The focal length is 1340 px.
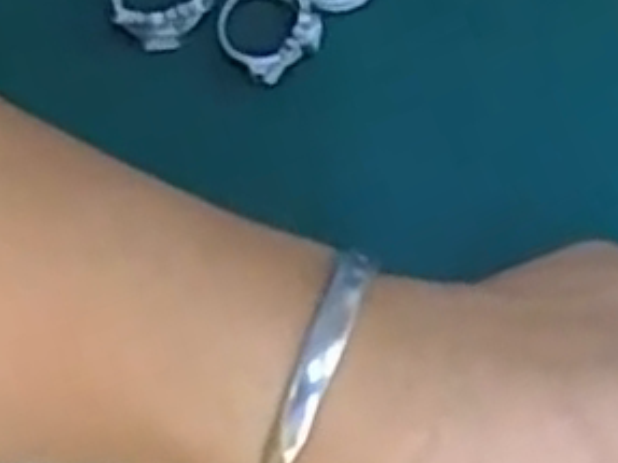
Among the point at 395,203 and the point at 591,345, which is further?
the point at 395,203

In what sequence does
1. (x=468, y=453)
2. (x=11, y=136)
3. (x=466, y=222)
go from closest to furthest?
(x=468, y=453) → (x=11, y=136) → (x=466, y=222)

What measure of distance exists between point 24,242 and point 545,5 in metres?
0.140

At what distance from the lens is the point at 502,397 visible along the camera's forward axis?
22.2 centimetres

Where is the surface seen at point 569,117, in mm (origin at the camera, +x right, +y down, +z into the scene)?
(61, -27, 308)

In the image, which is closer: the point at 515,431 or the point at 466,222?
the point at 515,431

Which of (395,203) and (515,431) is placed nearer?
(515,431)

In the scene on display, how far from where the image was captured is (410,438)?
220mm

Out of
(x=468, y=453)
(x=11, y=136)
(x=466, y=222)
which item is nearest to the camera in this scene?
(x=468, y=453)

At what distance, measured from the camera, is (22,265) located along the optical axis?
9.20 inches

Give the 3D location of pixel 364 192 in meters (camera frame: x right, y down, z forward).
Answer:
(0.013, -0.009, 0.309)

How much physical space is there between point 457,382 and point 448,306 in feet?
0.070

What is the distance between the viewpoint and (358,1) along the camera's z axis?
1.009 ft

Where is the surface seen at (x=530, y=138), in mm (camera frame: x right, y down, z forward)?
(52, -22, 309)

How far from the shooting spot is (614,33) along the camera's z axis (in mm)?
308

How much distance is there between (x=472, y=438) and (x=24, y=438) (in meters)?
0.082

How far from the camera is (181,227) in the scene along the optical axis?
0.243m

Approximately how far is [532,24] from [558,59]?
10 mm

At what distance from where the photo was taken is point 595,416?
0.219 metres

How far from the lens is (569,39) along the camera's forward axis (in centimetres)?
31.0

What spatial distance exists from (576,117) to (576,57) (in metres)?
0.014

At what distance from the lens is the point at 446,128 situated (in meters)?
0.311
